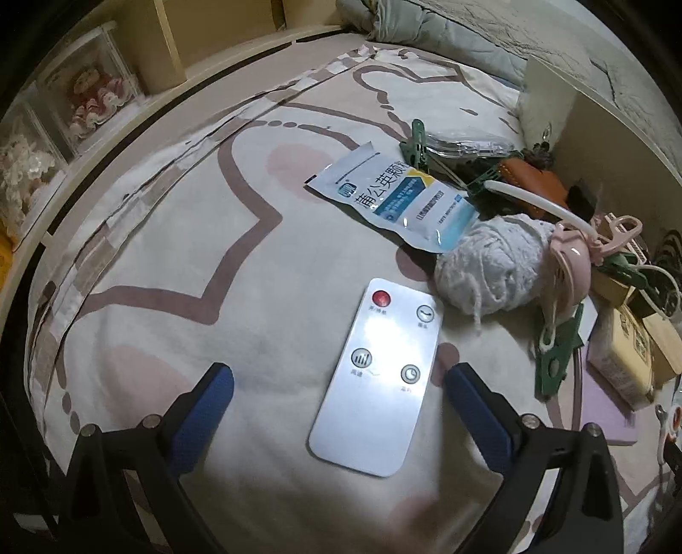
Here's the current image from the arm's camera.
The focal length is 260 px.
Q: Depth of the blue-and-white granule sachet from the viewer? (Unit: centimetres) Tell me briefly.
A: The blue-and-white granule sachet sits 14 cm from the camera.
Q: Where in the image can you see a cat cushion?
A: I don't see any cat cushion in this image.
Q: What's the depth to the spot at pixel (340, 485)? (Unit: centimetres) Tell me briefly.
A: The distance from the camera to the spot at pixel (340, 485) is 8 cm.
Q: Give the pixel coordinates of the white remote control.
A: (377, 377)
